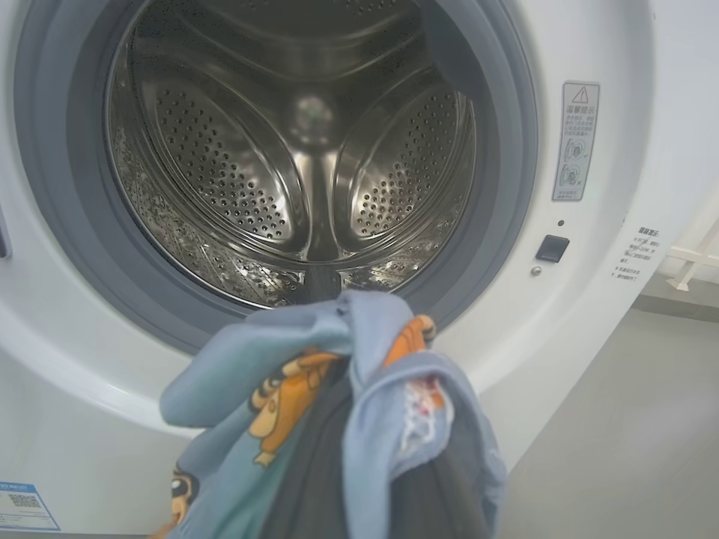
[INFO] 3D distance between the point at (x=89, y=118) and the point at (x=463, y=33) (cm): 23.4
[INFO] distance from camera to the point at (x=568, y=306) (cm): 29.8
[INFO] the point at (x=119, y=401) distance from lens (cm): 31.3
[INFO] farther-by the point at (x=183, y=285) vs the point at (x=526, y=194) (cm): 7.7
[INFO] depth to the point at (x=637, y=22) (cm): 18.6
[INFO] depth gap the point at (x=89, y=118) vs the point at (x=463, y=33) (cm): 4.6
